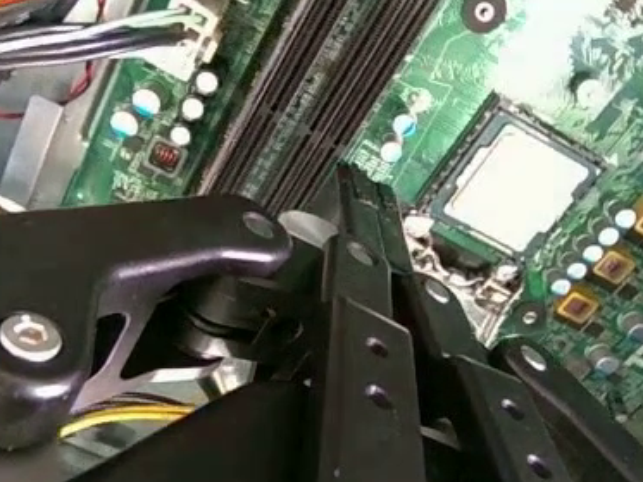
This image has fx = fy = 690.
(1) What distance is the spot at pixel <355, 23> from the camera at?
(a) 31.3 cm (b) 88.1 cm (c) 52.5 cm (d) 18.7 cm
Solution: d
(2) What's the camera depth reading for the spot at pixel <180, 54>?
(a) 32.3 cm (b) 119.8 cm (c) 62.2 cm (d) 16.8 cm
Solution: d
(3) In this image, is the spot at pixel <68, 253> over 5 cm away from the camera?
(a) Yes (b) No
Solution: a
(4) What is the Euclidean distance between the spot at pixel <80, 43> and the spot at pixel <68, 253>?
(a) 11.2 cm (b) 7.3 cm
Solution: b
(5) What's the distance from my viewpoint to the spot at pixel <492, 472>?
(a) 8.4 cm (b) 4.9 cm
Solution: a
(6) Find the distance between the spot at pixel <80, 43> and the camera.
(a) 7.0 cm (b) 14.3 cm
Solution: b
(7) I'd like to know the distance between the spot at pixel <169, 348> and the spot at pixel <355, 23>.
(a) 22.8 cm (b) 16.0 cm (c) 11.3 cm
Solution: c
